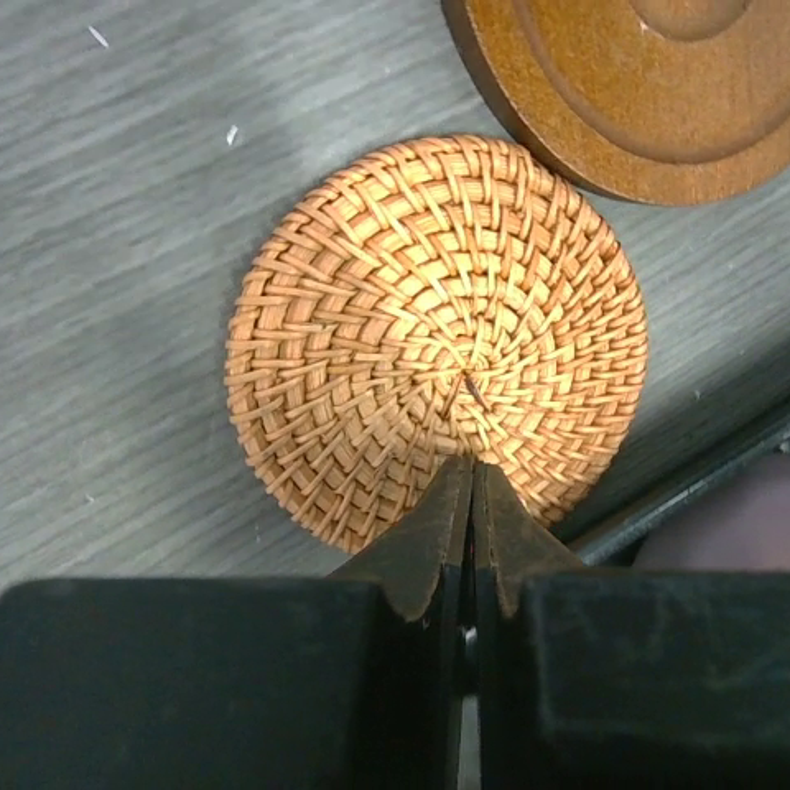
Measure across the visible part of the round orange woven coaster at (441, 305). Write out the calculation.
Physical size ≈ 9.5 cm
Edges: (225, 367), (643, 310)
Size in the image = √((643 − 225)² + (367 − 310)²) = 422 px
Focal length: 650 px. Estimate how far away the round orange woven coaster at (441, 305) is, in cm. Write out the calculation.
Distance = focal length × physical size / size in the image = 650 × 9.5 / 422 = 14.6 cm
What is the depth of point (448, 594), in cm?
7.6
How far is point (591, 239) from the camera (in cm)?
14.5
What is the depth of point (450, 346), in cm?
14.0
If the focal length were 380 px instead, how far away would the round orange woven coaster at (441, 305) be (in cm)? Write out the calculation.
Distance = focal length × physical size / size in the image = 380 × 9.5 / 422 = 8.6 cm
